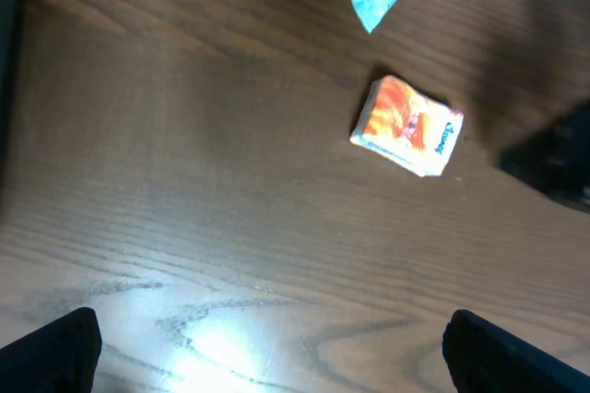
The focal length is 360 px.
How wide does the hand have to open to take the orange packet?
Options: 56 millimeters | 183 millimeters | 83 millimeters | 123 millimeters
56 millimeters
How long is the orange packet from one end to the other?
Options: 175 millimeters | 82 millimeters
82 millimeters
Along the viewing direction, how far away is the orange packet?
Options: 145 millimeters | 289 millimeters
289 millimeters
